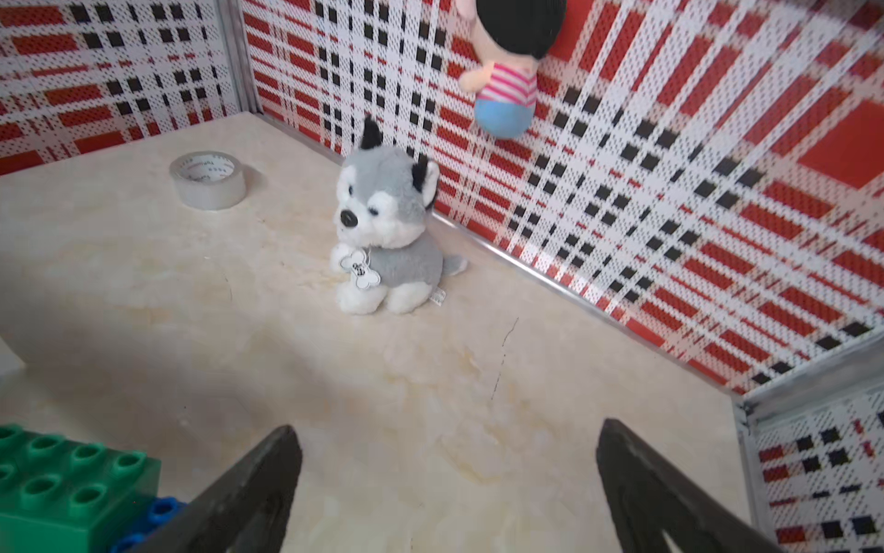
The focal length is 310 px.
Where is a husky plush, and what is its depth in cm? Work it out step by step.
Pixel: (391, 258)
Edge pixels: (395, 147), (399, 313)
Size in the image = √((399 − 395)² + (313 − 147)²) = 166 px
True size ≈ 21.0 cm
Distance from the camera = focal length × true size ÷ size in the image = 310 × 21.0 ÷ 166 = 39.2 cm
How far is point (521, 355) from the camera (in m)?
0.486
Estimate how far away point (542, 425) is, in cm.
42.0
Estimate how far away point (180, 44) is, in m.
0.604
